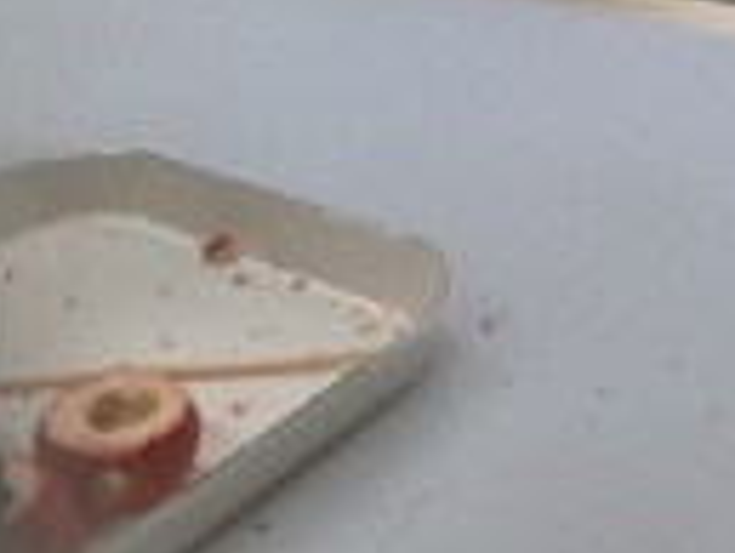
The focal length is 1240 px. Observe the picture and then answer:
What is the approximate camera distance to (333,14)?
0.522 meters

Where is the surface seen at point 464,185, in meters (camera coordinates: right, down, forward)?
(0.029, -0.027, 0.365)

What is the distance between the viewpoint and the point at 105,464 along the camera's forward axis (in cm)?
22.8

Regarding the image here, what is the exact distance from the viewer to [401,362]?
26.1cm

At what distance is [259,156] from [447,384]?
0.471ft

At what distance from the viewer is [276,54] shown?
1.581ft

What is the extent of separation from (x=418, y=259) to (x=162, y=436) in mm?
84

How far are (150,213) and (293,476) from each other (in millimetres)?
124

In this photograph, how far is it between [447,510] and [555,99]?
0.215 m

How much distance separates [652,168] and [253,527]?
0.185 meters

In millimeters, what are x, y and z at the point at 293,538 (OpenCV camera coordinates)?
(-13, 48, 233)

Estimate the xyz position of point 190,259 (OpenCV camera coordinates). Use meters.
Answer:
(-0.046, -0.005, 0.330)

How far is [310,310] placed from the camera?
0.987ft

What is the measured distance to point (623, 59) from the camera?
0.448 metres

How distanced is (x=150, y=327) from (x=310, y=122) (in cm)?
13.8

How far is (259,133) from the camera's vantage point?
16.11 inches

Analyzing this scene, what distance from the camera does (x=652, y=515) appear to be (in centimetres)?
23.0

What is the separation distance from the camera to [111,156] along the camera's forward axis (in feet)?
1.170
